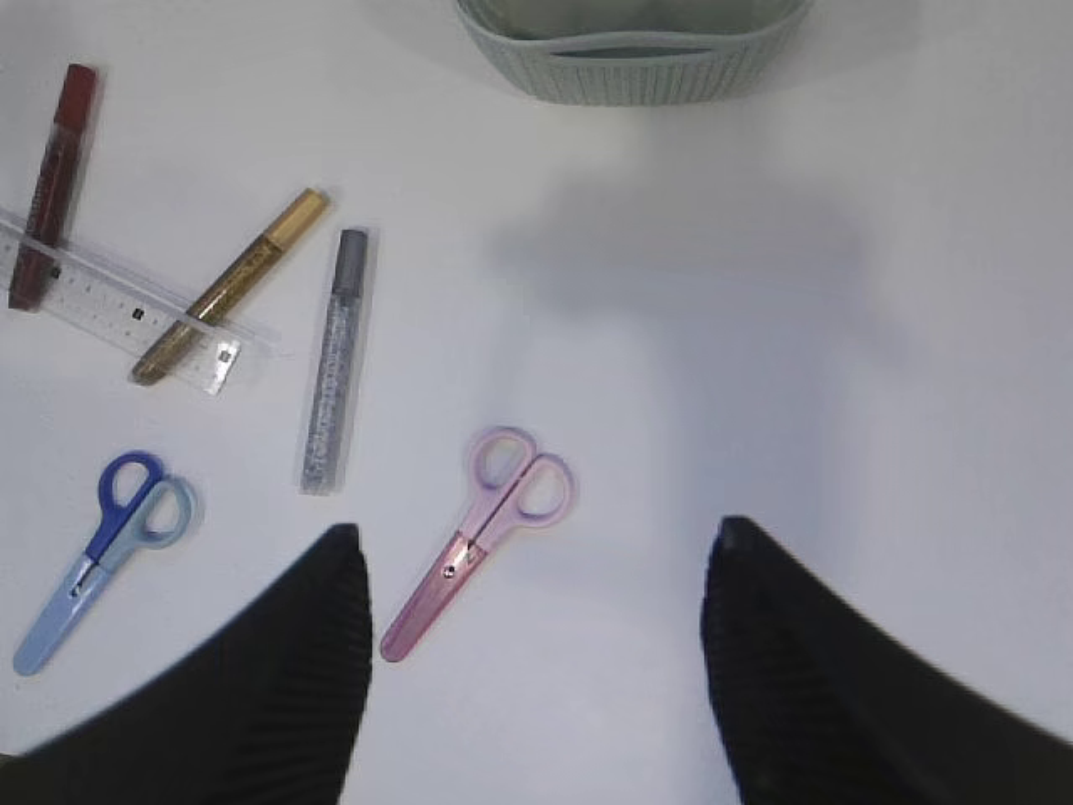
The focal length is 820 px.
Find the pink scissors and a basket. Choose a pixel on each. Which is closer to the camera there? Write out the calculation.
Pink scissors: pixel (476, 562), depth ≈ 38.7 cm
Basket: pixel (629, 42), depth ≈ 31.7 cm
Depths: 31.7 < 38.7
Answer: basket
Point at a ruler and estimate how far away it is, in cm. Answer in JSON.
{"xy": [116, 304], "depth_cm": 41.0}
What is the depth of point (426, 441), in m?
0.399
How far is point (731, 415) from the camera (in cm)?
38.3
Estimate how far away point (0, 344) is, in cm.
43.1
